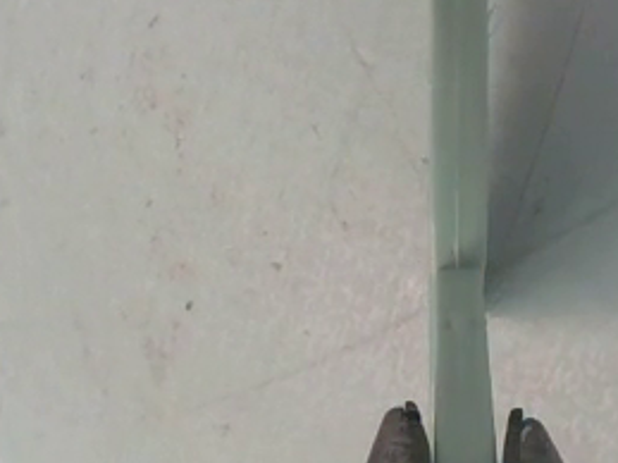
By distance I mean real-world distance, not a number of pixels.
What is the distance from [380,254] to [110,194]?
12.1 centimetres

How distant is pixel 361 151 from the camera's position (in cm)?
32.0

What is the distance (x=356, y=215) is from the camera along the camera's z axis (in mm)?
324

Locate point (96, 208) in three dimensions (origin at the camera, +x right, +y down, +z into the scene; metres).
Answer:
(-0.076, -0.007, 0.401)

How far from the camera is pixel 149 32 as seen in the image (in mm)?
370

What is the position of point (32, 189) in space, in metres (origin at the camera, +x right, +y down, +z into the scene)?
(-0.104, -0.015, 0.424)

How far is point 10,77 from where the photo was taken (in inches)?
16.58

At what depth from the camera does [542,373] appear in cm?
29.0

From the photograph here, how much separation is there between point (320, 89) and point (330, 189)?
0.101 feet

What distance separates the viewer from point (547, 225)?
28.2 cm

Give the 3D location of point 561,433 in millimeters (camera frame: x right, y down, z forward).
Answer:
(73, 58, 288)

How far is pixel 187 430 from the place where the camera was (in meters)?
0.389

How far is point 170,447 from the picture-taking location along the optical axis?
0.397 meters

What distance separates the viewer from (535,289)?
287 mm
